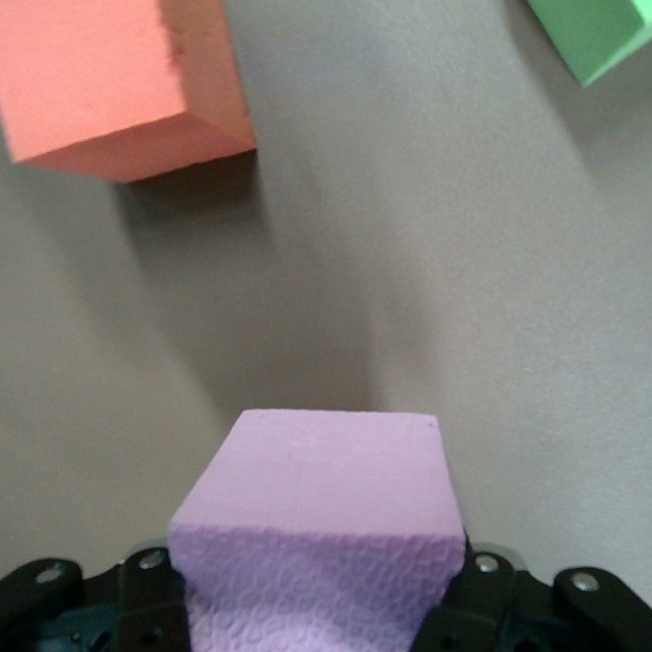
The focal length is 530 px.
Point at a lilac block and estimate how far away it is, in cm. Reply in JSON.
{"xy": [318, 537], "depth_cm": 10.4}
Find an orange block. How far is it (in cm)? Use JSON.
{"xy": [113, 88], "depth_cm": 15.1}
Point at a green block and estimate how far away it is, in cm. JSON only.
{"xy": [594, 33], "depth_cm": 15.7}
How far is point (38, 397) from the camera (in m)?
0.241
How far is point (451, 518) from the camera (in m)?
0.110
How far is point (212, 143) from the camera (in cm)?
18.7
